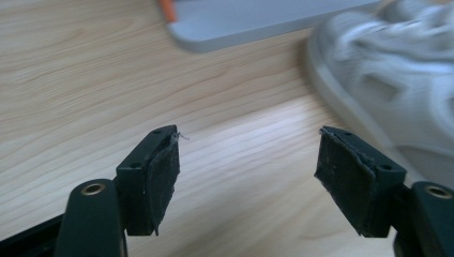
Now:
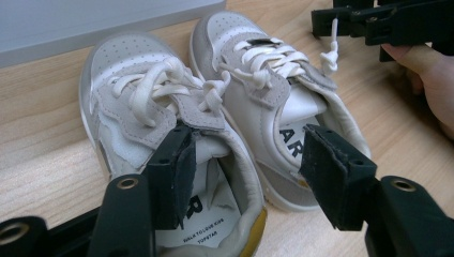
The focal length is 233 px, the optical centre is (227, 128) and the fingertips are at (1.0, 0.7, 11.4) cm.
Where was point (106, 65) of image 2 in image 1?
[354, 24]
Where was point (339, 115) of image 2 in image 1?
out of view
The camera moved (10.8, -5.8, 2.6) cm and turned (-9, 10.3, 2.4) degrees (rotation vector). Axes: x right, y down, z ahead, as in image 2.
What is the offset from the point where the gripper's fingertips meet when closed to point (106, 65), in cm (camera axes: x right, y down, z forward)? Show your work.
Same point in image 1: (354, 24)
Lens distortion: small
Corrected for the turn = (354, 24) rotated by (9, -10.3, -2.4) degrees = (307, -18)
Parallax in x = 307 - 106 = 201 px
Pixels from centre = 307 - 227 = 80 px
Depth = (focal length * move right - pixels from centre * move ahead) / parallax = (233 * 10.8 - 80 * 2.6) / 201 = (2516.4 - 208) / 201 = 2308.4 / 201 = 11.5 cm
Right of the camera = (x - centre x) * depth / focal length = (106 - 227) * 11.5 / 233 = -6.0 cm
Down from the camera = (y - centre y) * depth / focal length = (65 - 128) * 11.5 / 233 = -3.1 cm
From the fingertips = (right, down, depth) - fingertips = (-6.0, -3.1, 11.5) - (1.0, 0.7, 11.4) = (-7.0, -3.8, 0.1) cm
Between the fingers? no
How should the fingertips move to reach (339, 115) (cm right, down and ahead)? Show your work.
Same point in image 1: out of view, so can't triangulate
Depth: about 12.5 cm
Right of the camera = (x - centre x) * depth / focal length = (339 - 227) * 12.5 / 233 = 6.0 cm
Down from the camera = (y - centre y) * depth / focal length = (115 - 128) * 12.5 / 233 = -0.7 cm
From the fingertips = (right, down, depth) - fingertips = (6.0, -0.7, 12.5) - (1.0, 0.7, 11.4) = (5.0, -1.4, 1.1) cm
Between the fingers? no
